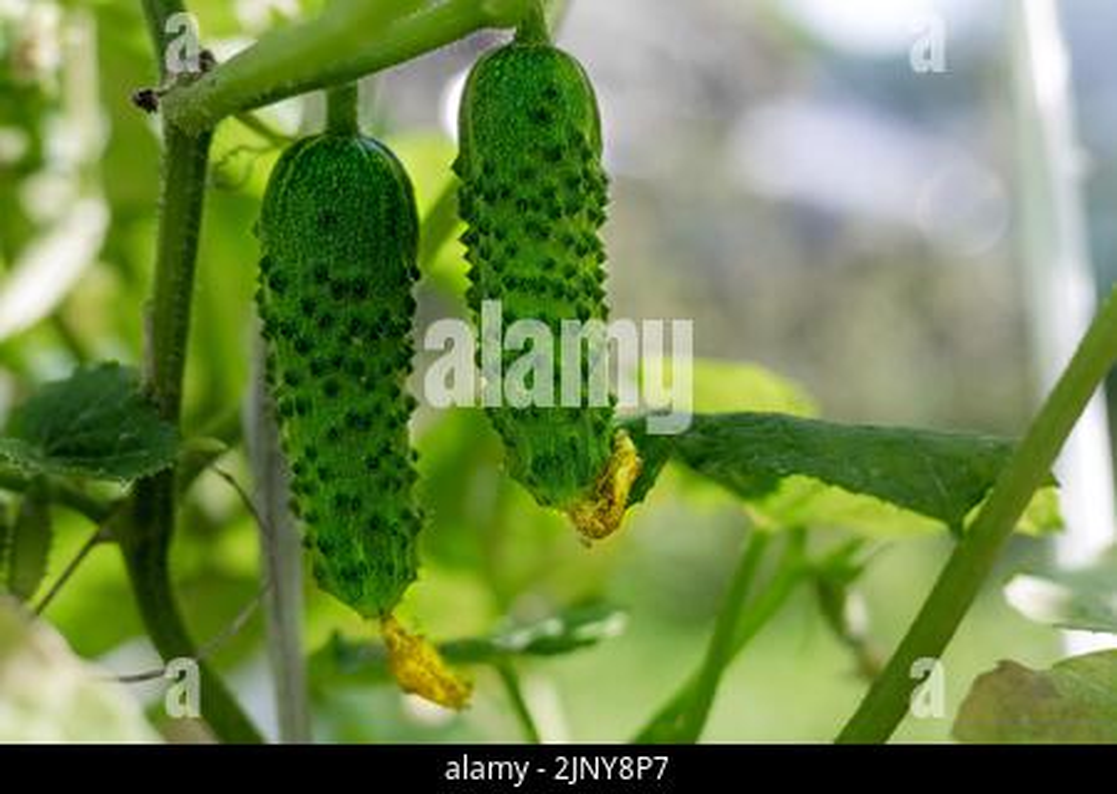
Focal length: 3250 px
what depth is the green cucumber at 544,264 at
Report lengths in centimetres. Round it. 62
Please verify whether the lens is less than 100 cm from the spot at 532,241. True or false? True
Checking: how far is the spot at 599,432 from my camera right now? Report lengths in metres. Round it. 0.61
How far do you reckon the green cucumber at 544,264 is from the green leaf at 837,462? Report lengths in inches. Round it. 3
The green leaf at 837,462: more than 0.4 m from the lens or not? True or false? True
